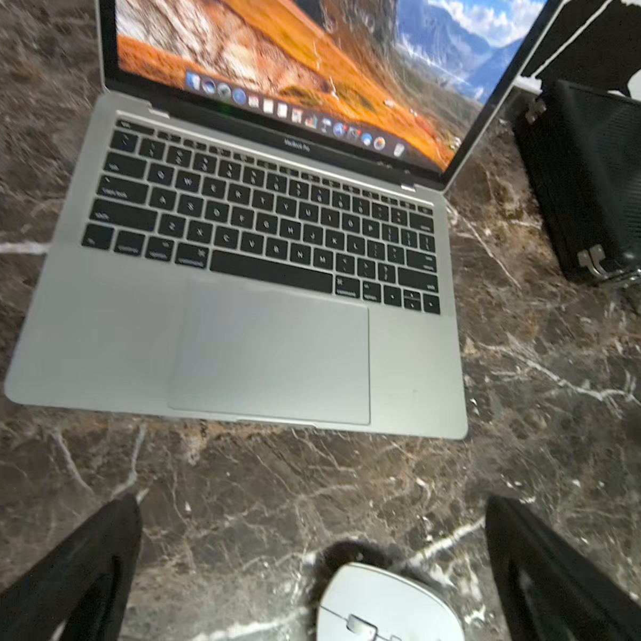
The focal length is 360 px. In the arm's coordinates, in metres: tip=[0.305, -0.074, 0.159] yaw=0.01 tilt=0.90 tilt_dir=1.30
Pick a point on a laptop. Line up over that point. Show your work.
Laptop: pixel (247, 290)
Where the gripper would land: (233, 487)
Error right in the image: about -0.002 m
Error up in the image: about 0.120 m
Image right, in the arm's axes = (cos(yaw), sin(yaw)) = (cos(0.01), sin(0.01)) = (1.000, 0.010)
Image up, in the arm's axes = (-sin(yaw), cos(yaw)) = (-0.010, 1.000)
Move = error right * image right + error up * image up = -0.002 * (1.000, 0.010) + 0.120 * (-0.010, 1.000) = (-0.003, 0.120) m
Goal = tip + move = (0.305, -0.074) + (-0.003, 0.120) = (0.302, 0.046) m
Distance to move = sqrt((-0.003)^2 + 0.120^2) = 0.120 m
Lined up before moving (within 0.02 m)? 0.120 >= 0.02, so no
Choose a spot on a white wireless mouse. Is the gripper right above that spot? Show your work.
White wireless mouse: pixel (375, 606)
Where the gripper would land: (233, 487)
Error right in the image: about 0.084 m
Error up in the image: about -0.060 m
Image right, in the arm's axes = (cos(yaw), sin(yaw)) = (cos(0.01), sin(0.01)) = (1.000, 0.010)
Image up, in the arm's axes = (-sin(yaw), cos(yaw)) = (-0.010, 1.000)
Move = error right * image right + error up * image up = 0.084 * (1.000, 0.010) + (-0.060) * (-0.010, 1.000) = (0.085, -0.059) m
Goal = tip + move = (0.305, -0.074) + (0.085, -0.059) = (0.390, -0.133) m
Distance to move = sqrt(0.085^2 + (-0.059)^2) = 0.103 m
Lined up (within 0.02 m)? 0.103 >= 0.02, so no
